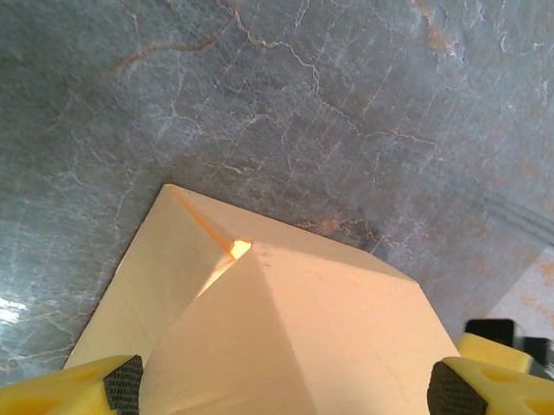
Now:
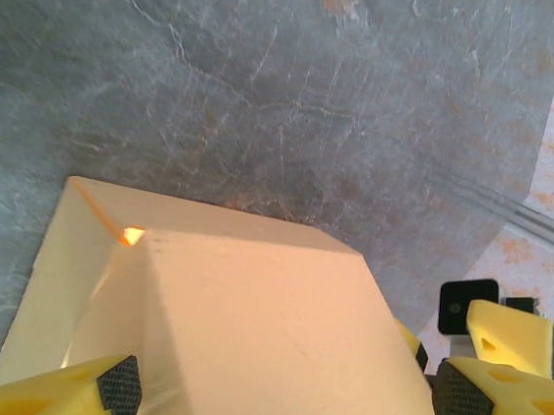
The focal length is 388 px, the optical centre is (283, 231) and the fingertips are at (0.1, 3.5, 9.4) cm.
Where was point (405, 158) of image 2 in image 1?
[471, 182]
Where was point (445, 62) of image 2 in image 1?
[519, 92]
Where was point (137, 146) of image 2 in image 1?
[268, 169]
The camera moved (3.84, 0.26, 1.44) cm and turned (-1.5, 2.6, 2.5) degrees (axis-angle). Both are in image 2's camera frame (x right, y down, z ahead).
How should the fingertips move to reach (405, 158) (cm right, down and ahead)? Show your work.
Match in image 1: (471, 182)
Lens distortion: small
Without the rotation = (471, 182) rotated by (1.5, -2.6, -2.5) degrees = (448, 165)
Shift in x = 448 - 405 = 43 px
Pixels from centre = 448 - 283 = 165 px
Depth = (focal length · move right - pixels from centre · move ahead) / shift = (388 · 3.84 - 165 · 1.44) / 43 = (1489.92 - 237.6) / 43 = 1252.32 / 43 = 29.1 cm
Right of the camera = (x - centre x) · depth / focal length = (405 - 283) · 29.1 / 388 = 9.2 cm
Down from the camera = (y - centre y) · depth / focal length = (158 - 231) · 29.1 / 388 = -5.5 cm
Offset = (right, down, depth) - fingertips = (9.2, -5.5, 29.1) - (0.1, 3.5, 9.4) = (9.1, -9.0, 19.7) cm
Between the fingers? no
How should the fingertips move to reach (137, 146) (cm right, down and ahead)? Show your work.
Match in image 1: (268, 169)
Lens distortion: small
Without the rotation = (268, 169) rotated by (1.5, -2.6, -2.5) degrees = (247, 159)
Shift in x = 247 - 137 = 110 px
Pixels from centre = 247 - 283 = -36 px
Depth = (focal length · move right - pixels from centre · move ahead) / shift = (388 · 3.84 - (-36) · 1.44) / 110 = (1489.92 - (-51.84)) / 110 = 1541.76 / 110 = 14.0 cm
Right of the camera = (x - centre x) · depth / focal length = (137 - 283) · 14.0 / 388 = -5.3 cm
Down from the camera = (y - centre y) · depth / focal length = (146 - 231) · 14.0 / 388 = -3.1 cm
Offset = (right, down, depth) - fingertips = (-5.3, -3.1, 14.0) - (0.1, 3.5, 9.4) = (-5.4, -6.6, 4.6) cm
Between the fingers? no
